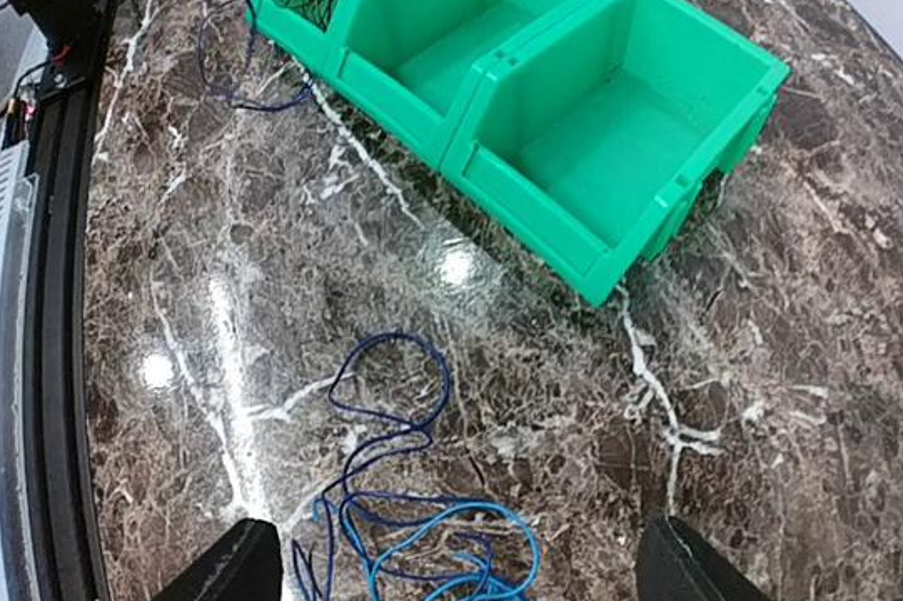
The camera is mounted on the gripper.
> Relative to the gripper, where exactly is the three-compartment green bin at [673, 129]: left/right, above/below, ahead/behind in inches? A rough figure will do. Reply in plain English.
Your fingertips get to the three-compartment green bin if you move the hand 6 in to the right, 0 in up and 12 in forward.
> how far to the black rail from the fingertips
(in inches) A rough figure will do. Reply in plain English.
From the end effector fingertips to the black rail it is 16 in.
